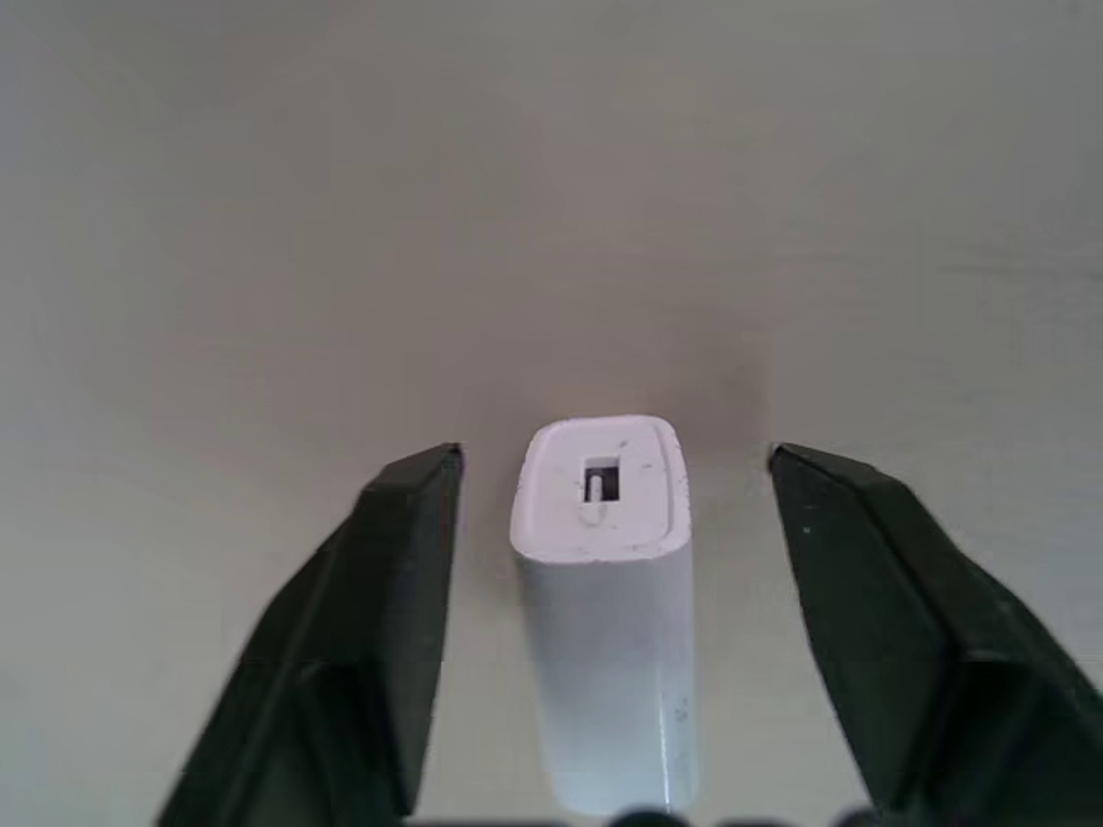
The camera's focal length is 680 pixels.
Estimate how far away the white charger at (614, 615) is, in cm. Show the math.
Real span ≈ 2.3 cm
Endpoints: (523, 620), (694, 611)
Span in pixels = √((694 − 523)² + (620 − 611)²) = 171 px
Depth = focal length × real span ÷ span in pixels = 680 × 2.3 ÷ 171 = 9.1 cm
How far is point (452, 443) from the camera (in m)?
0.11
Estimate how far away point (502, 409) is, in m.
0.12
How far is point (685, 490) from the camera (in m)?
0.10
